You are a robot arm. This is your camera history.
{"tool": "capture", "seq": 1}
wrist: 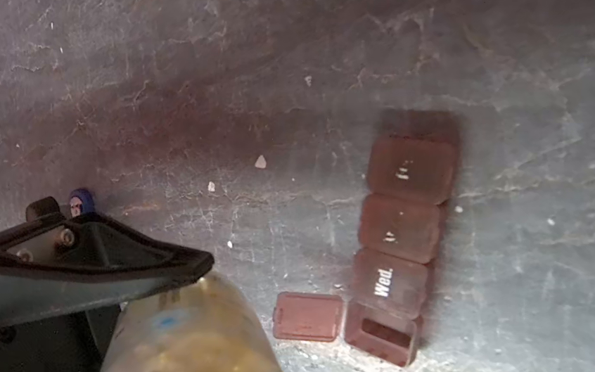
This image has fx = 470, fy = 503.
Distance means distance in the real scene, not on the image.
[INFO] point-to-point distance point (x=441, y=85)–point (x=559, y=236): 0.088 m
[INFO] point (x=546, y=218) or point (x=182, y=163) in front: point (x=546, y=218)
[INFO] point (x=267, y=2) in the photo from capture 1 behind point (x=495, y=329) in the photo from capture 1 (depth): 0.058 m
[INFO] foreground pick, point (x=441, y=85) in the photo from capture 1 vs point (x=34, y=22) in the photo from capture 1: point (x=441, y=85) in the photo from capture 1
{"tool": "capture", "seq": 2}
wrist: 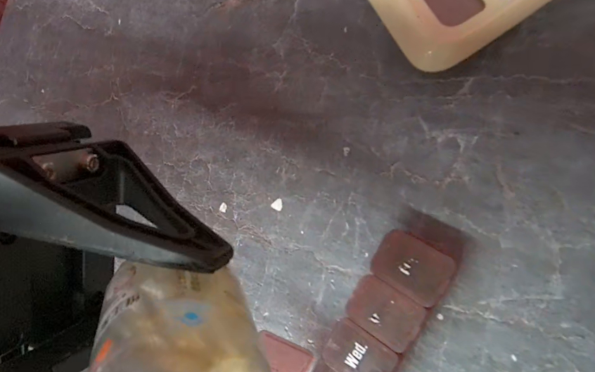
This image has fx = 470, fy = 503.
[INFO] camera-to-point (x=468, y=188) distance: 0.303 m
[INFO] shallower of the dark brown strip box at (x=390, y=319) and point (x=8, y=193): point (x=8, y=193)
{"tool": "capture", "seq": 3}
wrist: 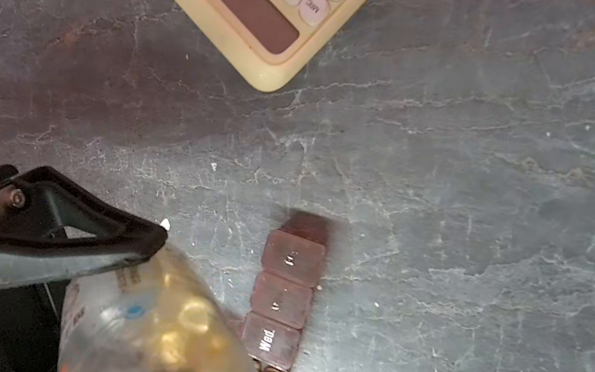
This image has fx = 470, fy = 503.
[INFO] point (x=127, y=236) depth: 0.136 m
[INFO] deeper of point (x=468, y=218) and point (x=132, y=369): point (x=468, y=218)
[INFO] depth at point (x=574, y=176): 0.323 m
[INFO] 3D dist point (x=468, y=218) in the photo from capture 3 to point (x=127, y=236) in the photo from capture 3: 0.248 m
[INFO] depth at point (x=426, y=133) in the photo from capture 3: 0.335 m
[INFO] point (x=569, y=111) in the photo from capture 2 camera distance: 0.290 m
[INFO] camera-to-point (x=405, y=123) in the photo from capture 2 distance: 0.325 m
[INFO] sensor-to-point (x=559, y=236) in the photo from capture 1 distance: 0.255 m
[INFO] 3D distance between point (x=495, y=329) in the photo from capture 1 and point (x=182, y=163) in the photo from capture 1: 0.234 m
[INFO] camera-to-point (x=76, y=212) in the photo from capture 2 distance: 0.135 m
